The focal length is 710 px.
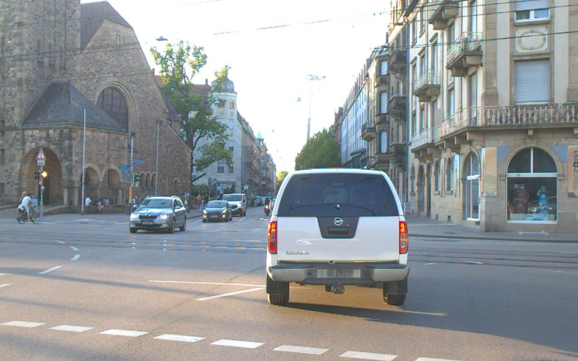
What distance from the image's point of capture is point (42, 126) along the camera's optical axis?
5876 cm

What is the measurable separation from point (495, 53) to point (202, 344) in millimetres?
28640

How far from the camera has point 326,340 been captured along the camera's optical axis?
745 cm

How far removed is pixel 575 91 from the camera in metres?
31.4

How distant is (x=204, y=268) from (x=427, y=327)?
7.41m

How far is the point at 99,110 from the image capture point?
62660 millimetres

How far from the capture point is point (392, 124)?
6483 centimetres

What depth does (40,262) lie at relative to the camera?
16.4 m

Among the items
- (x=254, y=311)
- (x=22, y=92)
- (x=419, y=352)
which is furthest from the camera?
(x=22, y=92)

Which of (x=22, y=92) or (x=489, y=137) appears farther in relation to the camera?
(x=22, y=92)

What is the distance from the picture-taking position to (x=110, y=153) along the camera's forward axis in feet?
201

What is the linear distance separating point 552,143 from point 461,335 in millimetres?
26318

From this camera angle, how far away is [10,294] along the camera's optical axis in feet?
36.5

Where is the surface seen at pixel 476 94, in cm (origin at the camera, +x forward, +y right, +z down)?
(3484, 931, -407)

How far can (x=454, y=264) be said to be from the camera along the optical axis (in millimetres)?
15902

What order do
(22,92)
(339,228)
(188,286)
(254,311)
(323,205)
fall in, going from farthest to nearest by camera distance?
(22,92) > (188,286) > (323,205) > (254,311) > (339,228)

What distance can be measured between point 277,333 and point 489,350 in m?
2.34

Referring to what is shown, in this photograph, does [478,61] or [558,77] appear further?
[478,61]

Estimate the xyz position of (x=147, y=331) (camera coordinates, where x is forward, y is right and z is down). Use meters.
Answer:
(8.04, -1.58, 1.62)

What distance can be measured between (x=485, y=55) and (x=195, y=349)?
28843 millimetres

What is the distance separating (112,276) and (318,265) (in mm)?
6298

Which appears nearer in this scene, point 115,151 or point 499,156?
point 499,156

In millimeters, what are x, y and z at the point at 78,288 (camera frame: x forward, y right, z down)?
(11764, -3441, 1684)
